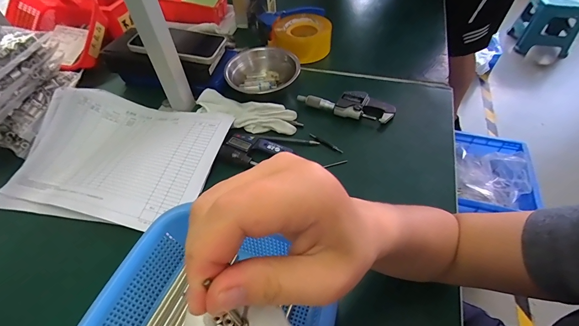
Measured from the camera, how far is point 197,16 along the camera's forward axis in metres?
0.670

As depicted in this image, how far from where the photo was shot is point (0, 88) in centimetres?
44.2

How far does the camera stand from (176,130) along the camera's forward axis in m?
0.493

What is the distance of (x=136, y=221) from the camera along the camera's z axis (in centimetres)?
40.8

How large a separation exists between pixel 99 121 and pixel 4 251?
29.3 centimetres

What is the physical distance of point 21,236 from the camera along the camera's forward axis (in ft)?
1.847

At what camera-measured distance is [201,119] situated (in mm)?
498

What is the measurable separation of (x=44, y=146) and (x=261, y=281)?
1.733 ft

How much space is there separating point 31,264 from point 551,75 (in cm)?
218.4

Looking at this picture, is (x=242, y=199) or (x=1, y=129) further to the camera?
(x=1, y=129)

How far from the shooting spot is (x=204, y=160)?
17.71 inches

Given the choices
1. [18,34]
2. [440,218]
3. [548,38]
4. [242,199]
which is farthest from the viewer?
[548,38]

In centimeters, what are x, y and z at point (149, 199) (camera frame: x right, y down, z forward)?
(-19.0, 5.0, 42.4)

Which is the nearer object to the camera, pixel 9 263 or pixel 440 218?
pixel 440 218

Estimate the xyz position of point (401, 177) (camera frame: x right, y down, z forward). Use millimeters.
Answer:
(161, 21, 447)

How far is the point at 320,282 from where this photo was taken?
0.136 m

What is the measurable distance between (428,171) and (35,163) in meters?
0.592

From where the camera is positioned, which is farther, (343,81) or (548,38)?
(548,38)

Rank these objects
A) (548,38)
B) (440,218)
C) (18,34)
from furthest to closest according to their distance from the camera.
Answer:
(548,38), (18,34), (440,218)

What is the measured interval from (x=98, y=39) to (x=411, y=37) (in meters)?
0.637

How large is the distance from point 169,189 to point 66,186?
15.2 centimetres

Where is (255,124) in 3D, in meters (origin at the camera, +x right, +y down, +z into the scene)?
(-0.054, -0.061, 0.498)

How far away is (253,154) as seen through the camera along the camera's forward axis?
461mm
